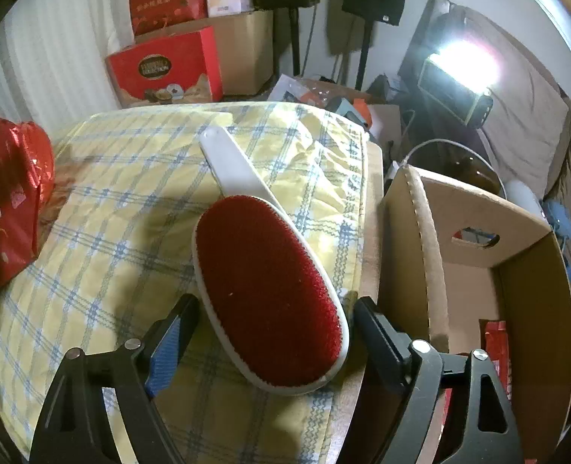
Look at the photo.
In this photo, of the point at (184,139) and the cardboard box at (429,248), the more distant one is the point at (184,139).
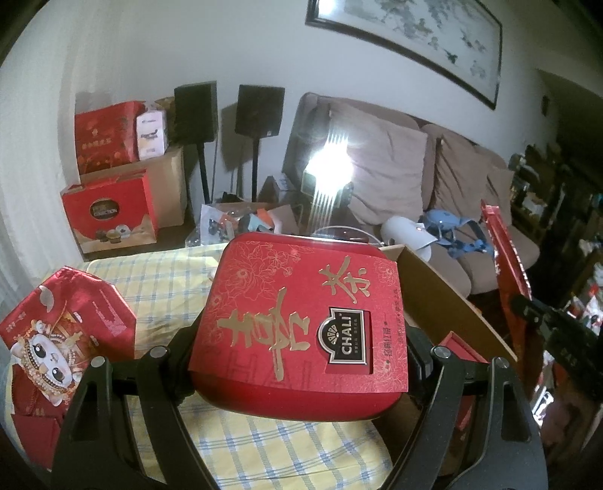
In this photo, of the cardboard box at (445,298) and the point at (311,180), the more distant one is the point at (311,180).
